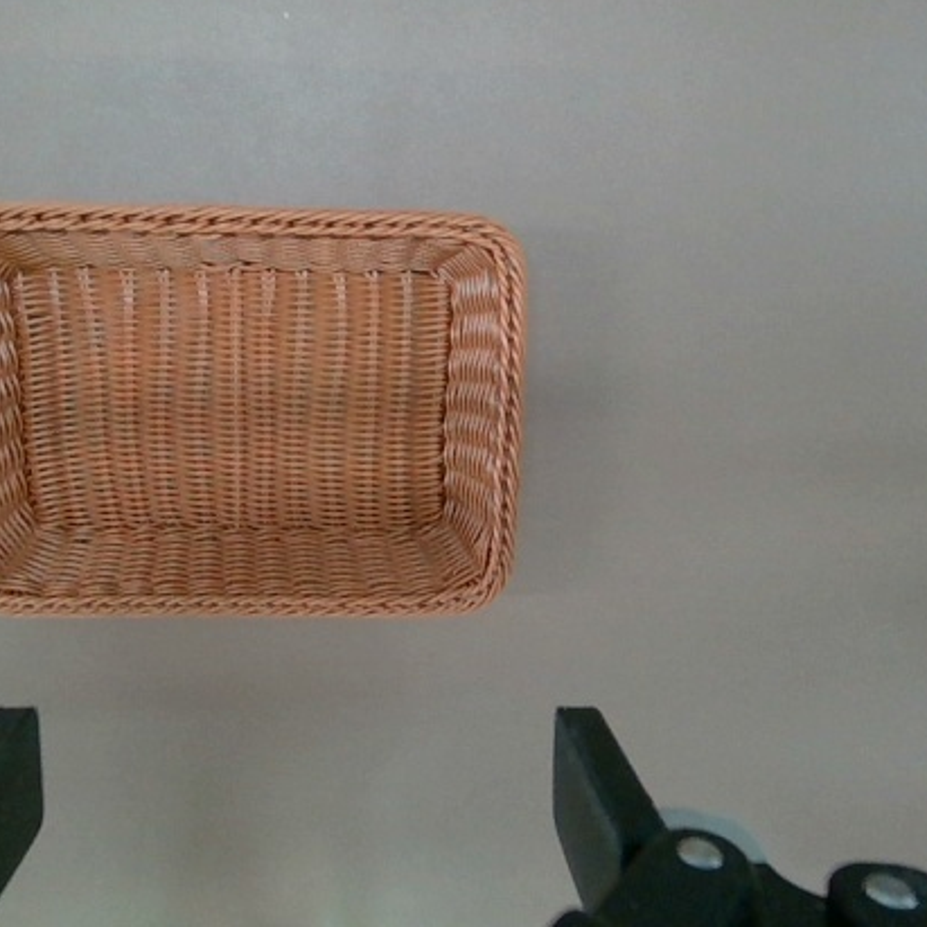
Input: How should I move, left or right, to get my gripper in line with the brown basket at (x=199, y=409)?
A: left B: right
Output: A
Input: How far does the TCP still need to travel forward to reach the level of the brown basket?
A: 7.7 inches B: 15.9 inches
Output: B
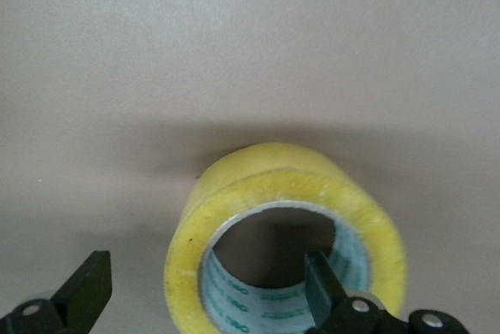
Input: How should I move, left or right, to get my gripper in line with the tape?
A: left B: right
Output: B
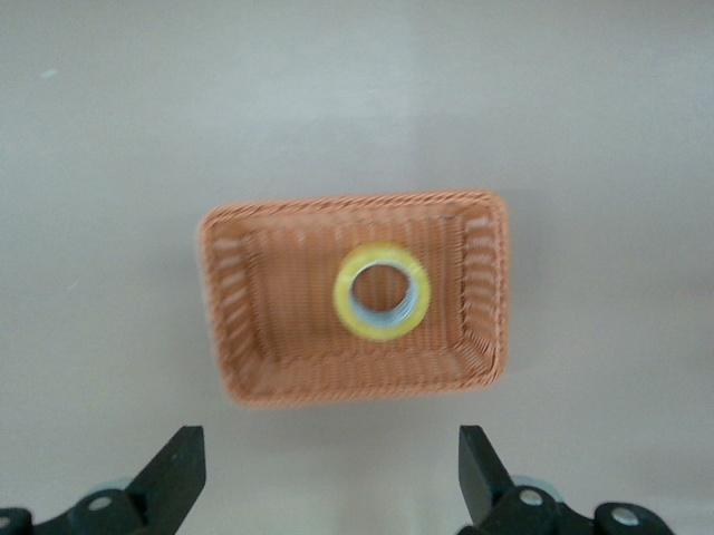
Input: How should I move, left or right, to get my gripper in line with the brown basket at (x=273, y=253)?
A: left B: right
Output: A
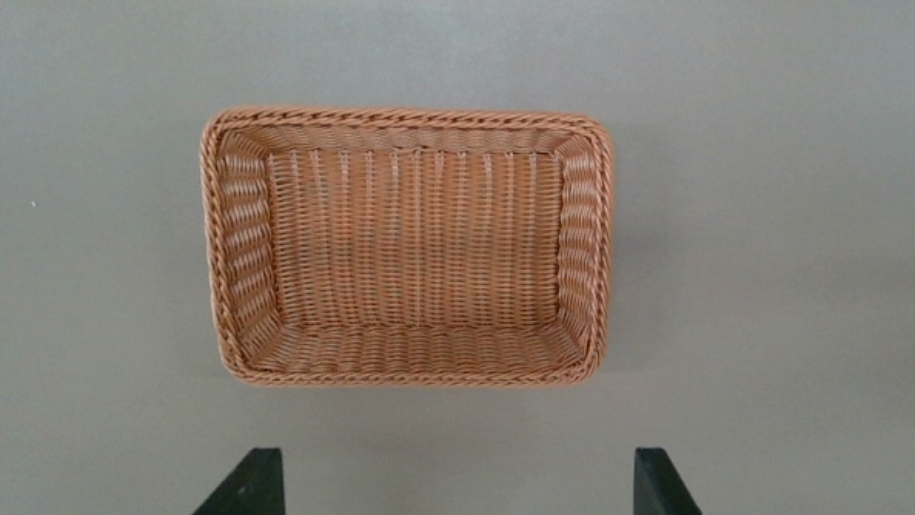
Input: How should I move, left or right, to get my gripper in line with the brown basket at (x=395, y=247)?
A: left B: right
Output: A
